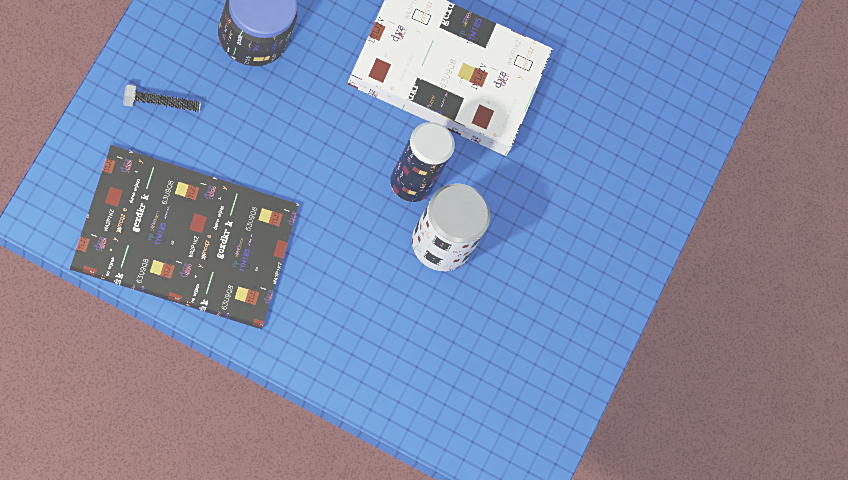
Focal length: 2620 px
Distance (the can at pixel (450, 227), the book at pixel (451, 69)): 25 centimetres
the spot at (197, 146) camera depth: 315 centimetres
the spot at (225, 372) to the book at pixel (451, 69) depth separation: 55 centimetres
the can at pixel (450, 227)-to-spot at (714, 223) depth gap: 94 centimetres
depth of the bolt at pixel (158, 99): 314 centimetres
sensor-to-spot at (126, 246) distance: 307 centimetres
the spot at (410, 380) camera distance: 310 centimetres
the spot at (448, 230) depth from viewpoint: 306 centimetres
